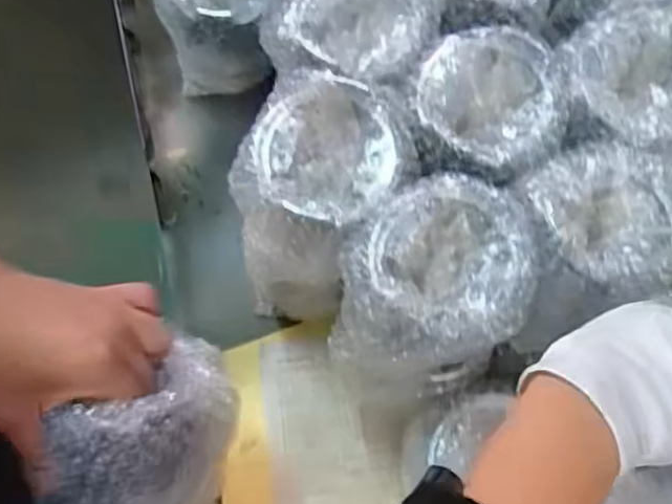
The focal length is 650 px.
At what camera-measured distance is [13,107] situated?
181.0 cm

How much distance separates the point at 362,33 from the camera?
458 mm

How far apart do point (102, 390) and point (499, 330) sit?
22.7cm

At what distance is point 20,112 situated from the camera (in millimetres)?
1824

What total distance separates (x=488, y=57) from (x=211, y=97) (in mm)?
316

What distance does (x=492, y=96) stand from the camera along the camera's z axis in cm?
45.5

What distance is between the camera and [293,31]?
461 millimetres

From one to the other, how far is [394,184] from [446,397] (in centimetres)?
16.5

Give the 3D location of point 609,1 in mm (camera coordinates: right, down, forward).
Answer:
(201, -183, 485)

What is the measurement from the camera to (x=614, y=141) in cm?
44.1

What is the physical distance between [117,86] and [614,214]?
1690 mm

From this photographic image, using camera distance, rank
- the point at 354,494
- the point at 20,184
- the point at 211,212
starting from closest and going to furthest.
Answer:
1. the point at 354,494
2. the point at 211,212
3. the point at 20,184

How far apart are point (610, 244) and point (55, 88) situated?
1753 mm

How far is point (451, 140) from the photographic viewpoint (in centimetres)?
43.2

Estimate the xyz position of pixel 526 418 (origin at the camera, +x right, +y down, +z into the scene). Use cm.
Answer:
(9.1, 8.0, 30.5)

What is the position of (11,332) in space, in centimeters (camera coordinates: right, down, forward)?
(-16.3, 4.1, 32.4)

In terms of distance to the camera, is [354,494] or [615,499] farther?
[354,494]

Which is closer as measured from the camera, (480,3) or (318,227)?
(318,227)

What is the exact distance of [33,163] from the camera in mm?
1897

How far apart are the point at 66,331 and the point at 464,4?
0.351 meters

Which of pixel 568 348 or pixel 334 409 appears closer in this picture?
pixel 568 348

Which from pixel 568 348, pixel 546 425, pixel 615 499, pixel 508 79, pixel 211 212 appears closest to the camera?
pixel 546 425

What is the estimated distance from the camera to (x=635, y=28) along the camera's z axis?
1.551 feet
